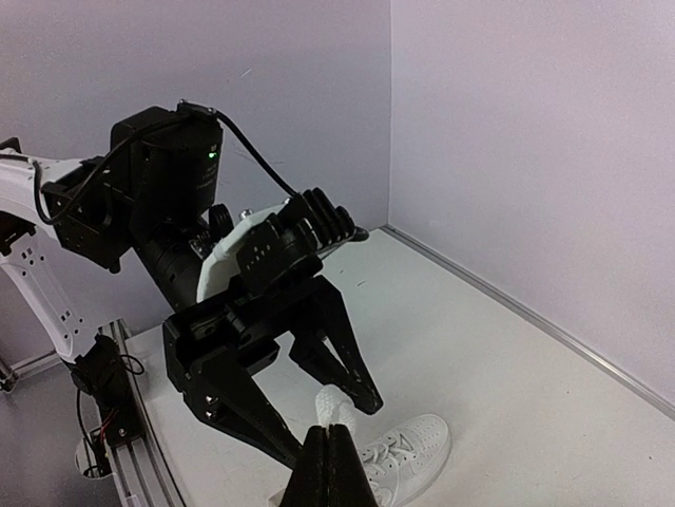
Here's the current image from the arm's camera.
Looking through the camera, point column 111, row 278 is about 64.5 centimetres away.
Relative to the camera, point column 493, row 257 sits at a depth of 78.0 centimetres.
Seen from the camera, point column 587, row 36 lies at a depth of 42.3 centimetres.
The difference in camera distance, point column 409, row 63 minus point column 133, row 24, is 30.5 centimetres.
Taking depth into account, point column 111, row 278 and point column 587, row 36 are 98.9 centimetres apart.
Between point column 133, row 24 and point column 409, row 63, the distance is 60.9 centimetres.
Point column 234, row 150 lies at roughly 69.1 centimetres from the camera.
distance from point column 234, row 150 to point column 493, row 257 is roughly 61.0 centimetres
